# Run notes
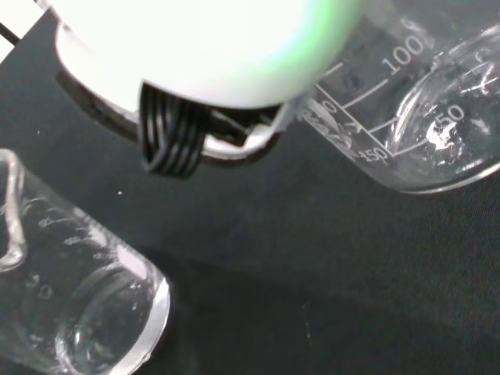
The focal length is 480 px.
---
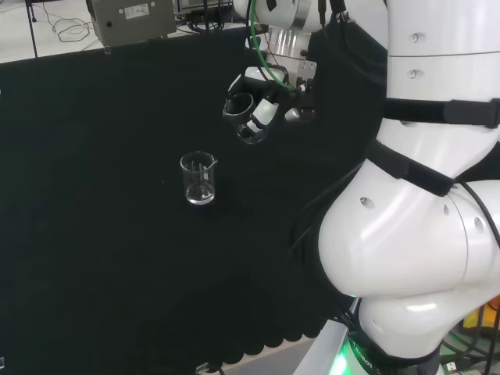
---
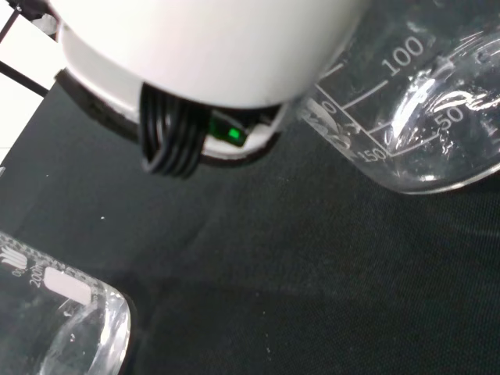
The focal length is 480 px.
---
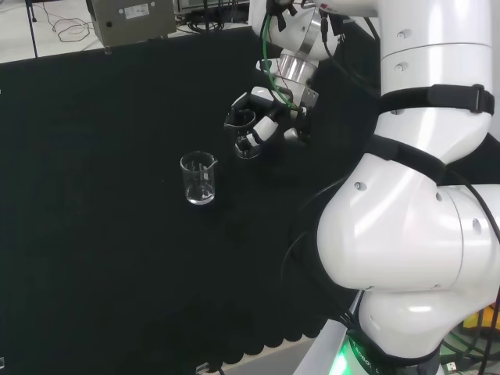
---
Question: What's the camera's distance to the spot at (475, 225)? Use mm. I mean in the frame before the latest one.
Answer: 122 millimetres

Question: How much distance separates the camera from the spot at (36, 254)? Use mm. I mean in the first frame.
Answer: 174 millimetres

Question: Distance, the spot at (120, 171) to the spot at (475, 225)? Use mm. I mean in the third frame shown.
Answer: 230 millimetres

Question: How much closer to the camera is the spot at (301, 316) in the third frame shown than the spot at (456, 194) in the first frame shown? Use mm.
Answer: 55 millimetres

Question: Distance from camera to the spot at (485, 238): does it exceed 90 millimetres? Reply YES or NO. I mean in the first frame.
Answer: YES

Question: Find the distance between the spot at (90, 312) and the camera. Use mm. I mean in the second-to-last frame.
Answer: 185 millimetres

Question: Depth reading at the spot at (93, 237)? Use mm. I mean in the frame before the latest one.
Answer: 275 millimetres

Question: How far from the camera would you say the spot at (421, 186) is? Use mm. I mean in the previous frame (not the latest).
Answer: 126 millimetres

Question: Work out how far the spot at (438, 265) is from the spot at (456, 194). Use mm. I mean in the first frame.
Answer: 33 millimetres

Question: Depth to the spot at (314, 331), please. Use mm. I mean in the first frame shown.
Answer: 192 millimetres

